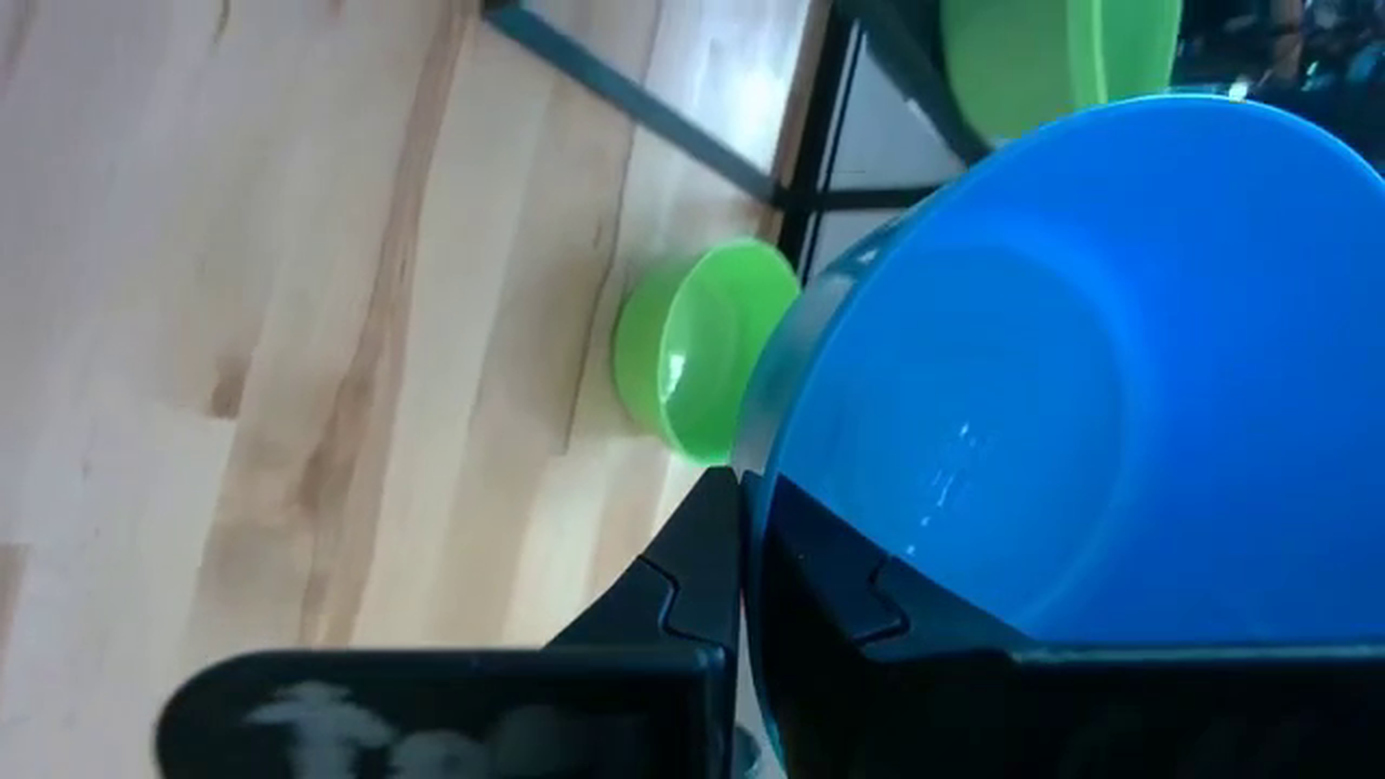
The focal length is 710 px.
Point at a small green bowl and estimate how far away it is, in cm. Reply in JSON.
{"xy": [708, 304], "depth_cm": 39.9}
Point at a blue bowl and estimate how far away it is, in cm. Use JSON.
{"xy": [1070, 377], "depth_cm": 14.4}
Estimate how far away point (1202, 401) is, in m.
0.141
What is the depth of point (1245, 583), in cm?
13.8
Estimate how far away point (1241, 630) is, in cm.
13.7
